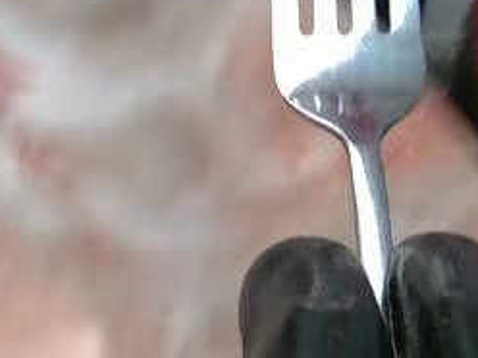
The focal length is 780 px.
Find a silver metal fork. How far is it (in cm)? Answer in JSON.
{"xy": [353, 79], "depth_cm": 12.1}
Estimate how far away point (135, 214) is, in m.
0.28
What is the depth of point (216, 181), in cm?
29.8
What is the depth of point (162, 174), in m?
0.30
